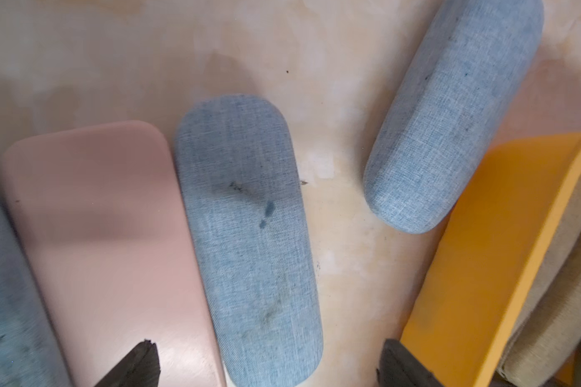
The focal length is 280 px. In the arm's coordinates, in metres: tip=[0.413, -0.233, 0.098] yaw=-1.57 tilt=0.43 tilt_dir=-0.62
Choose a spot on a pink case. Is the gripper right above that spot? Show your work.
Pink case: pixel (91, 187)
Where the gripper would land: (237, 298)
Offset right in the picture: about -0.062 m
Offset up in the picture: about 0.053 m
Picture right, in the arm's axes = (cos(yaw), sin(yaw)) = (cos(-1.57), sin(-1.57)) = (0.001, -1.000)
Picture up, in the arm's axes = (-sin(yaw), cos(yaw)) = (1.000, 0.001)
Move = offset right * picture right + offset up * picture up = -0.062 * (0.001, -1.000) + 0.053 * (1.000, 0.001) = (0.053, 0.062) m
Goal = tip + move = (0.413, -0.233) + (0.053, 0.062) = (0.466, -0.171) m
Distance to move = sqrt(0.053^2 + 0.062^2) = 0.082 m
Lined up (within 0.02 m)? 0.082 >= 0.02, so no
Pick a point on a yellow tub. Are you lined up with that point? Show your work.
Yellow tub: pixel (512, 203)
Where the gripper would land: (237, 298)
Offset right in the picture: about 0.157 m
Offset up in the picture: about 0.042 m
Picture right, in the arm's axes = (cos(yaw), sin(yaw)) = (cos(-1.57), sin(-1.57)) = (0.001, -1.000)
Picture up, in the arm's axes = (-sin(yaw), cos(yaw)) = (1.000, 0.001)
Move = offset right * picture right + offset up * picture up = 0.157 * (0.001, -1.000) + 0.042 * (1.000, 0.001) = (0.042, -0.157) m
Goal = tip + move = (0.413, -0.233) + (0.042, -0.157) = (0.455, -0.390) m
Distance to move = sqrt(0.042^2 + (-0.157)^2) = 0.163 m
Lined up (within 0.02 m)? 0.163 >= 0.02, so no
